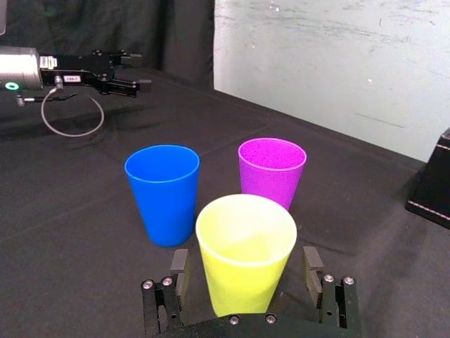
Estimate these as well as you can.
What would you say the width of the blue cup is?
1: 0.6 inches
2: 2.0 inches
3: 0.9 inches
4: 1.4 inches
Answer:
2
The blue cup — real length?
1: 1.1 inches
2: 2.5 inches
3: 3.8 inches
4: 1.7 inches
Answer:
3
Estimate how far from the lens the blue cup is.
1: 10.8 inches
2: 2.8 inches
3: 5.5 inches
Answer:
1
